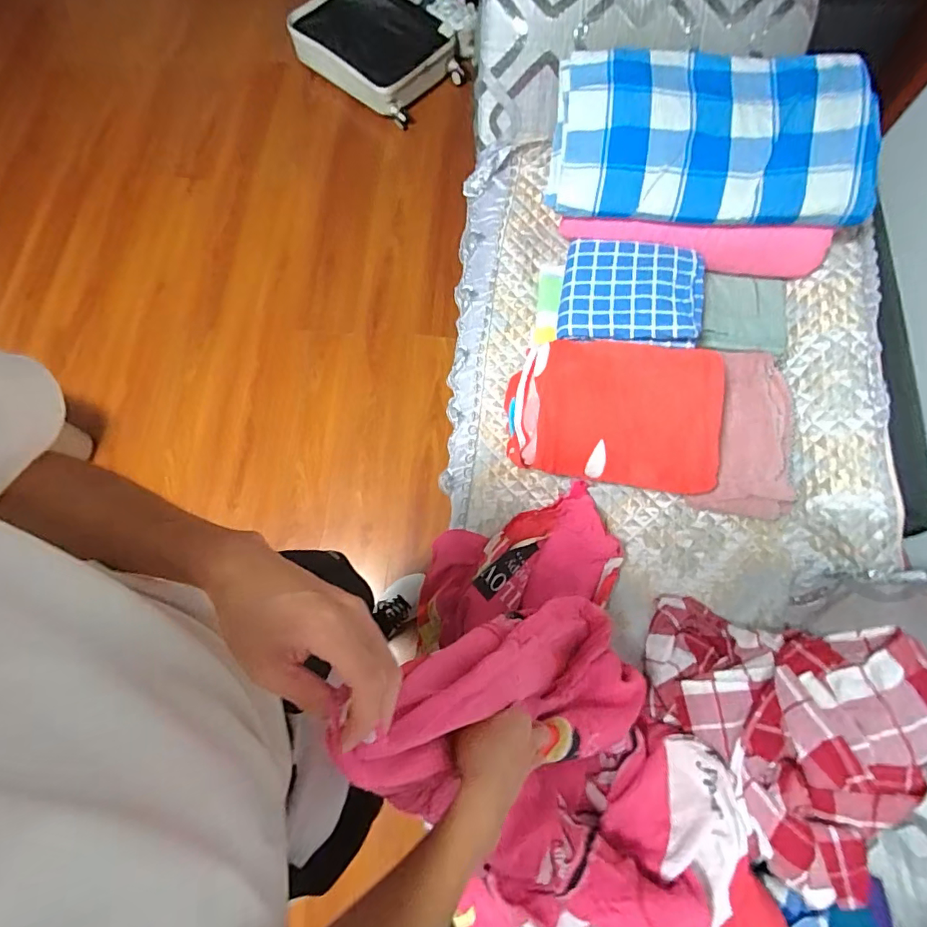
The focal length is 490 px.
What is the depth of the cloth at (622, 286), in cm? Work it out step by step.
Endpoints: (560, 293), (705, 293)
Physical span ≈ 29.4 cm
Span in pixels = 705 - 560 = 145 px
Depth = focal length × physical span / span in pixels = 490 × 29.4 / 145 = 99.4 cm
